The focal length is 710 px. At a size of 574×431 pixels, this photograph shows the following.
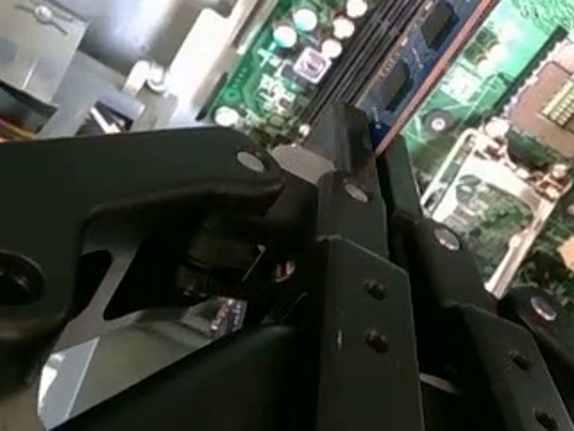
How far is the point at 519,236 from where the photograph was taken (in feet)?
0.978

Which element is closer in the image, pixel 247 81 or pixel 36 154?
pixel 36 154

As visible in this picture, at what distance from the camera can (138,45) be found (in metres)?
0.281

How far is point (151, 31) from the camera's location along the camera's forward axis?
278mm

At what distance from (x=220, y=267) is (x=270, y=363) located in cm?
3.0

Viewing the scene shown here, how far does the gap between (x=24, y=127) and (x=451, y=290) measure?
21.7 cm

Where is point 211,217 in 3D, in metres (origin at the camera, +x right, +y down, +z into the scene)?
(-0.011, 0.000, 0.107)

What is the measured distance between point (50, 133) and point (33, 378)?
0.161 m

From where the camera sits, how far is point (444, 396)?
9.0cm

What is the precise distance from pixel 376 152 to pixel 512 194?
15.6 centimetres

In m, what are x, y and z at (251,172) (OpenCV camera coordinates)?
(-0.006, -0.007, 0.113)

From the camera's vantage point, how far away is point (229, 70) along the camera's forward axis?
0.278 meters

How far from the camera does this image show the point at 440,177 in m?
0.285

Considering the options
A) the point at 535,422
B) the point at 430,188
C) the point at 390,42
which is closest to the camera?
the point at 535,422

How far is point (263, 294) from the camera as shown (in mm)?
115

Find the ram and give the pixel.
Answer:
[438,22]

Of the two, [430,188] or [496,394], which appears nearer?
[496,394]

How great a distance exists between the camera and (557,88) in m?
0.269
